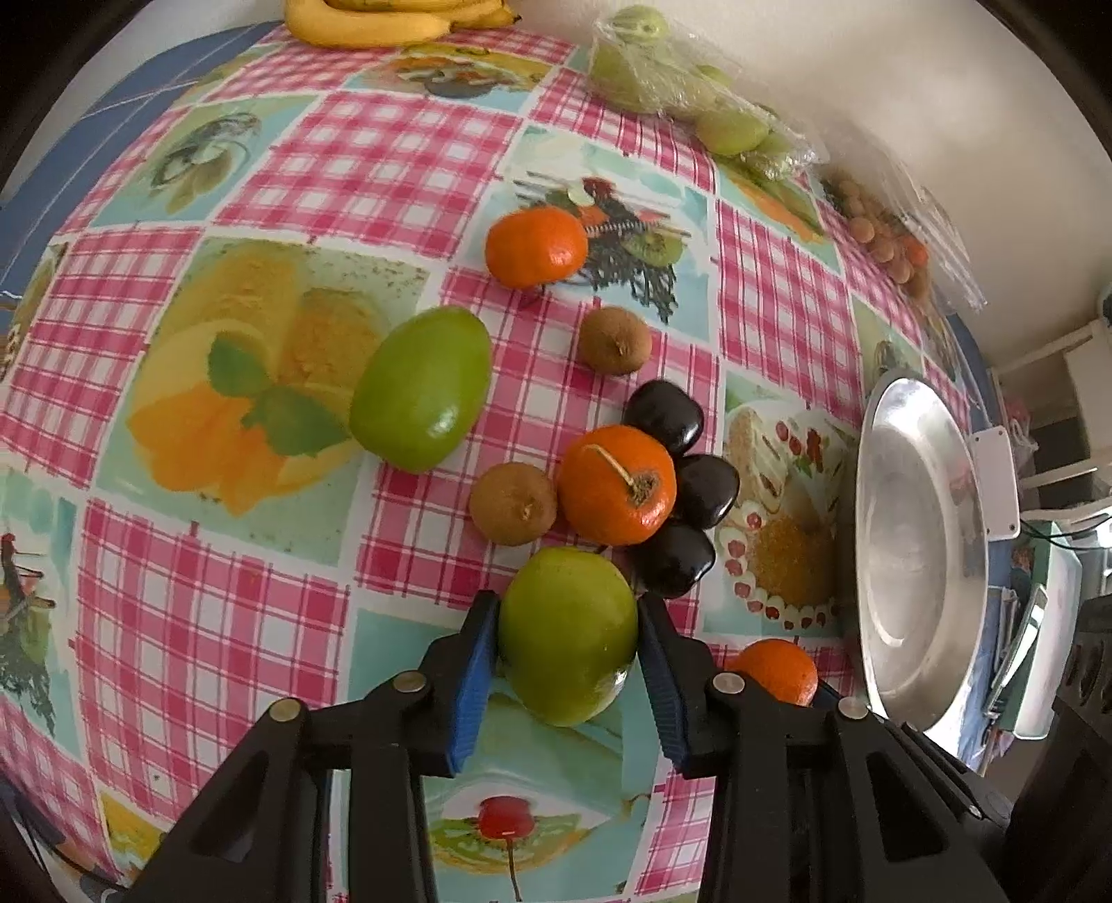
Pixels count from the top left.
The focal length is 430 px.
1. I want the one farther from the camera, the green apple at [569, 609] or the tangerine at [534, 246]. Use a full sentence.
Out of the green apple at [569, 609] and the tangerine at [534, 246], the one further from the camera is the tangerine.
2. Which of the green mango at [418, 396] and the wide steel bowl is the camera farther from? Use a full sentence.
Seen from the camera, of the green mango at [418, 396] and the wide steel bowl the further one is the wide steel bowl.
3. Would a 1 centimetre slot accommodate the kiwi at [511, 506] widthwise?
no
